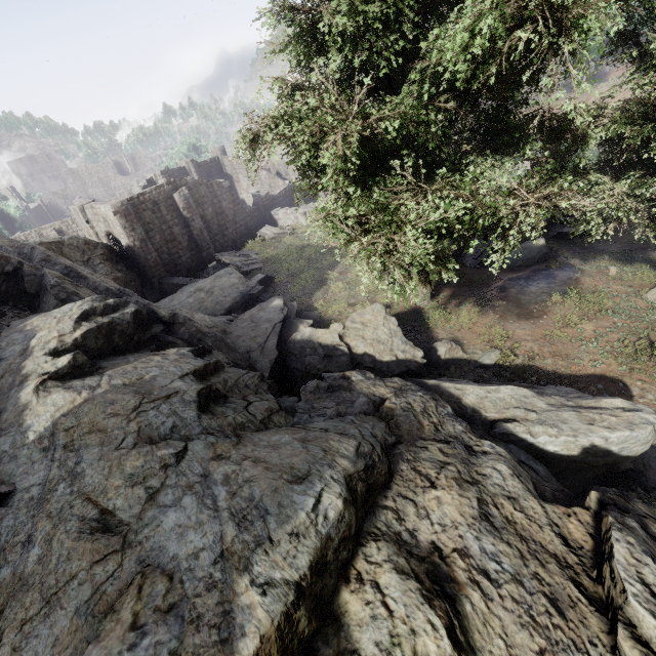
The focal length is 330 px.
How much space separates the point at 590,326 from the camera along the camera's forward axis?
1148 cm

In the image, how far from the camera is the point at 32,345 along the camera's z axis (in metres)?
7.72

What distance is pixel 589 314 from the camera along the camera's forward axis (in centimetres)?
1181

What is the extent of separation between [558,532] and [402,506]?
6.67ft

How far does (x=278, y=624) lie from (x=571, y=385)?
10419 mm

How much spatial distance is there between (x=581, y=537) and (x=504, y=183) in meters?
6.34

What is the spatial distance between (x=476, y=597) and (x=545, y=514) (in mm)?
1810

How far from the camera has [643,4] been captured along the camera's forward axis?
7.08m

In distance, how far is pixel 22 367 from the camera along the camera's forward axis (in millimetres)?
7066

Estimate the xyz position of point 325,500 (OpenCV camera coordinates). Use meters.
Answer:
(-0.03, 1.89, 3.59)

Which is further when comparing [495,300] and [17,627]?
[495,300]

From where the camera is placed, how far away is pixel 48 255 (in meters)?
14.1

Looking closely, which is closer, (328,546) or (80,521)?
(328,546)

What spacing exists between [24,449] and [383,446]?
17.9 feet

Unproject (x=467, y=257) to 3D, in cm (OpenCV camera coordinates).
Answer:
(756, -380, 1773)

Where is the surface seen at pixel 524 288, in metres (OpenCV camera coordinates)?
(8.58, -1.72, 14.34)

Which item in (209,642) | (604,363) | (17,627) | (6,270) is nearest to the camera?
(209,642)

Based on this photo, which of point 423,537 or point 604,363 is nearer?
point 423,537

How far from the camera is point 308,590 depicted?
2.97 metres

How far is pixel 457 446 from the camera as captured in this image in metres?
5.46

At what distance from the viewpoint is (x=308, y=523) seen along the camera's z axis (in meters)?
3.38

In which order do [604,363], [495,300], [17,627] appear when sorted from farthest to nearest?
[495,300] → [604,363] → [17,627]

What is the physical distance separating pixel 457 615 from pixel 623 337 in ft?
37.9
